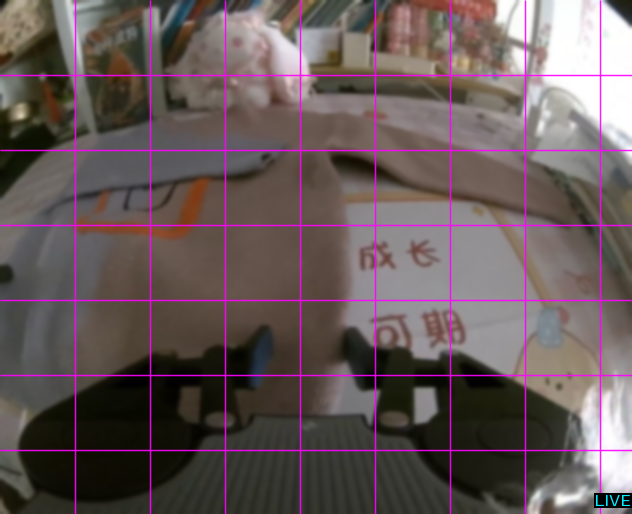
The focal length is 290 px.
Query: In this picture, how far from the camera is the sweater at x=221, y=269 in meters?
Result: 0.193 m.
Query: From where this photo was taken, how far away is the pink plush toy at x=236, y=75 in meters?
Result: 0.371 m.
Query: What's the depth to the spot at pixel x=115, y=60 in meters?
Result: 0.356 m.
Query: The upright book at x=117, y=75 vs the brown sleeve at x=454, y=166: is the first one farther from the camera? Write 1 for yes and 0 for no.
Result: 1
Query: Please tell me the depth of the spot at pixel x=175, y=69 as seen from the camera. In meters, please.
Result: 0.407 m.
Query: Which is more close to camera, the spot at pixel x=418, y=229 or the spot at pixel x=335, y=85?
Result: The spot at pixel x=418, y=229.
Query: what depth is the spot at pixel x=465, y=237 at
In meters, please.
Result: 0.221 m.
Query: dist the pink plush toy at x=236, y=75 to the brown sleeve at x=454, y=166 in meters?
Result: 0.333 m.
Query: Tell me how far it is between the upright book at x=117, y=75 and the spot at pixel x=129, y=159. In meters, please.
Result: 0.249 m.
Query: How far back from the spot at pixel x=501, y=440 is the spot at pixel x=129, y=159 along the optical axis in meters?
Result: 0.275 m.
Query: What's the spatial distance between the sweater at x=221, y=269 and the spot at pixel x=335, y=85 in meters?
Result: 0.667 m.
